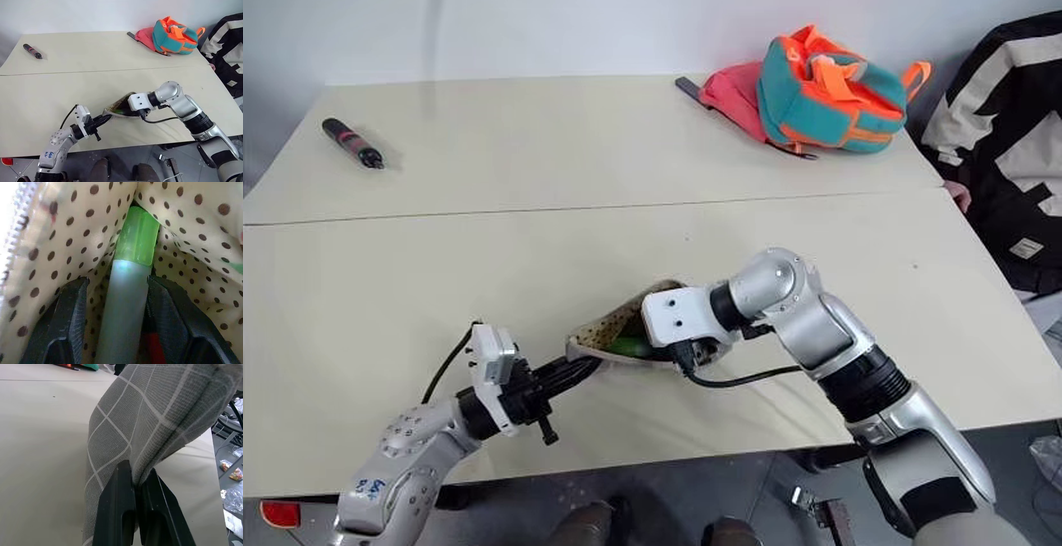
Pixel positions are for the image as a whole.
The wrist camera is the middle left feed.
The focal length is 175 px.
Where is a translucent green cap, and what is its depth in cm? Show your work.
Position in the image: (137, 236)
Edges: (132, 261), (143, 210)
Apparent span = √((143 - 132)² + (261 - 210)²) = 52 px
Physical span ≈ 3.4 cm
Depth = focal length × physical span / apparent span = 175 × 3.4 / 52 = 11.4 cm
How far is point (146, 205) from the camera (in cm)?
11.0
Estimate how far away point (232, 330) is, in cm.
10.0
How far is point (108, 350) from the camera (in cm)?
11.1
